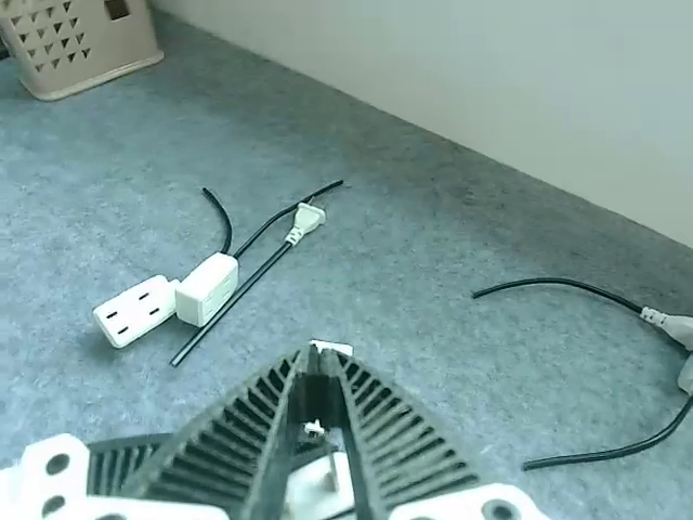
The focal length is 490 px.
pixel <120, 375> depth value - 313 mm
pixel <15, 346> depth value - 324 mm
pixel <276, 133> depth value - 476 mm
pixel <343, 91> depth value - 528 mm
pixel <234, 217> depth value - 404 mm
pixel <510, 295> depth value - 363 mm
pixel <551, 468> camera depth - 285 mm
d(pixel <120, 375>, pixel <234, 217>) - 151 mm
